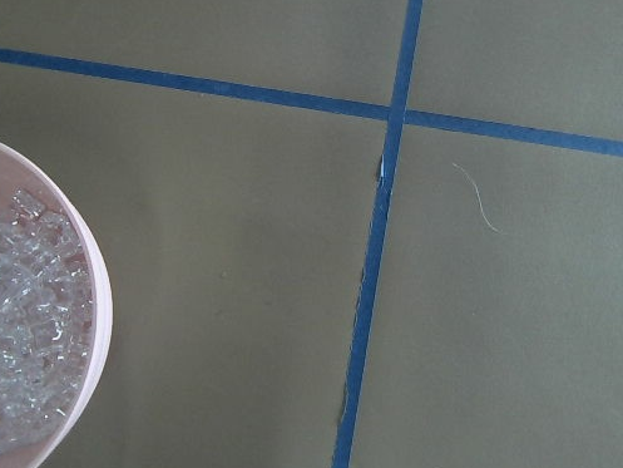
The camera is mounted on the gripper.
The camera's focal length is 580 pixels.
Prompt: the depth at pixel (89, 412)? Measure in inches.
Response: 14.6 in

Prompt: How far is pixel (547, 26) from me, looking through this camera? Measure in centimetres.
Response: 39.9 cm

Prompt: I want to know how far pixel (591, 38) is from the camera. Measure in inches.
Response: 15.6 in

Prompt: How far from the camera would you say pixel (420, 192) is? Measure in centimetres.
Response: 38.6 cm

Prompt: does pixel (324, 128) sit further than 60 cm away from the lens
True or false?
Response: False

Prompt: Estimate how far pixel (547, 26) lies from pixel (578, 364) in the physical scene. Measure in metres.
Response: 0.226 m

